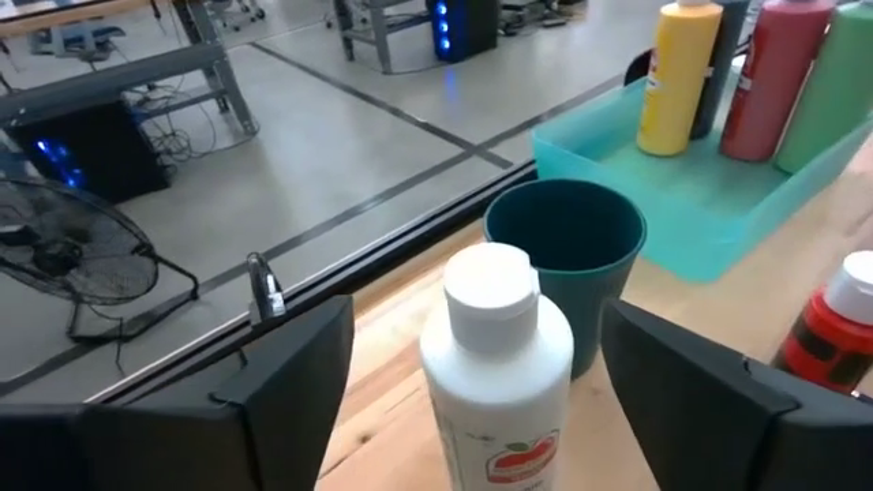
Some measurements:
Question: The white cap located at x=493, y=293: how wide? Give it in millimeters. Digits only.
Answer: 25

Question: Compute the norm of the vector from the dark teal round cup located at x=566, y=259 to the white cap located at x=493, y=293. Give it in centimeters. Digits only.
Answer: 17.3

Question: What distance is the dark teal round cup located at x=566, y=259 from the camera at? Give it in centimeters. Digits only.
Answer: 27.8

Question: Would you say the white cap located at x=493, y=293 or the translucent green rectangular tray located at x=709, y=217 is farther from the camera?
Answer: translucent green rectangular tray

